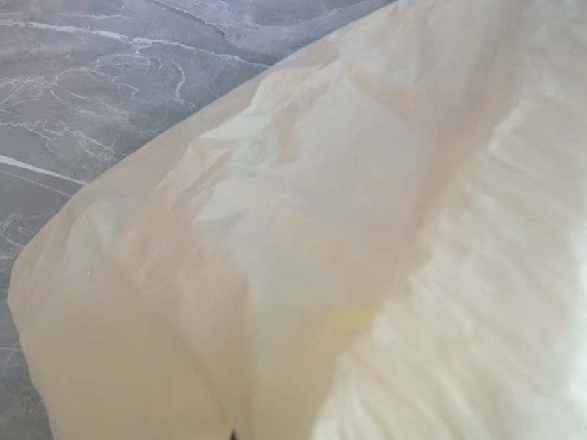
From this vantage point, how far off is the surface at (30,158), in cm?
32
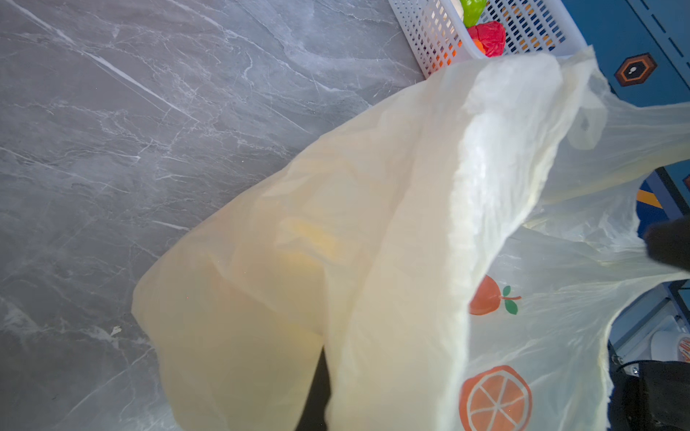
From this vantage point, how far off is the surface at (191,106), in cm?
28
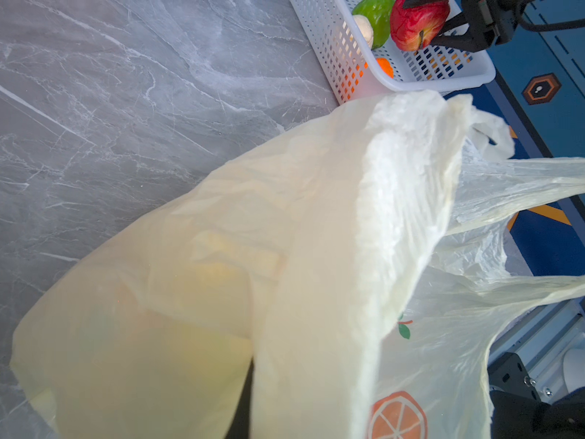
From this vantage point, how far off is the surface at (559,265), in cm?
50
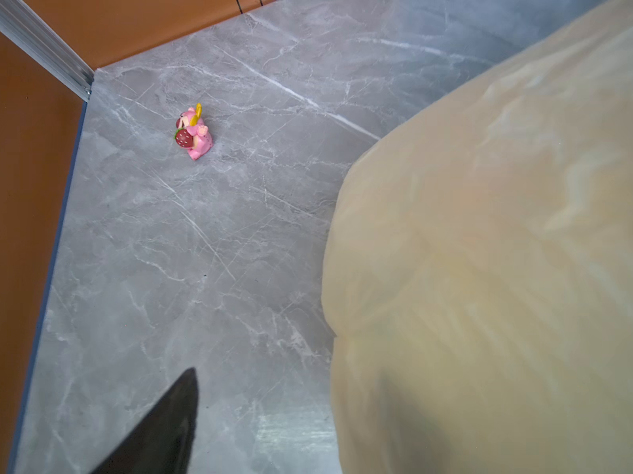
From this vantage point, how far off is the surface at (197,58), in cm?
41
